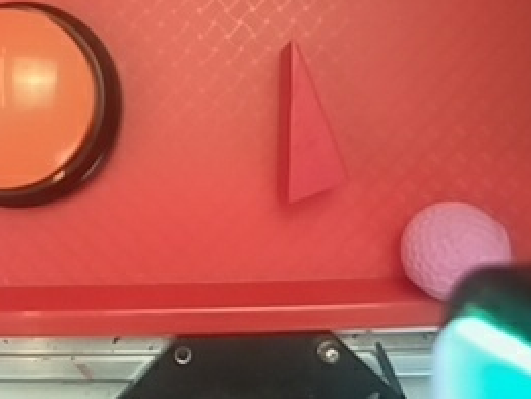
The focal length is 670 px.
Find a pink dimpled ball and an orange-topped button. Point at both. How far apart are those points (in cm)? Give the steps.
Pink dimpled ball: pixel (454, 245), depth ~ 27.1 cm
Orange-topped button: pixel (13, 100), depth ~ 25.9 cm
Difference across the image ~ 18.5 cm
Depth difference = 27.1 - 25.9 = 1.2 cm
Distance = sqrt(difference across the image**2 + depth difference**2) = sqrt(18.5**2 + 1.2**2) = 18.5 cm
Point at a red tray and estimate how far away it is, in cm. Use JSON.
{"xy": [509, 5], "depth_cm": 29.6}
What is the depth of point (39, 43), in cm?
26.0
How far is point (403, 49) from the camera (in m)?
0.295
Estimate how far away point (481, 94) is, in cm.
29.3
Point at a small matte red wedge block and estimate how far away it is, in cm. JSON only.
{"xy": [304, 123], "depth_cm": 27.8}
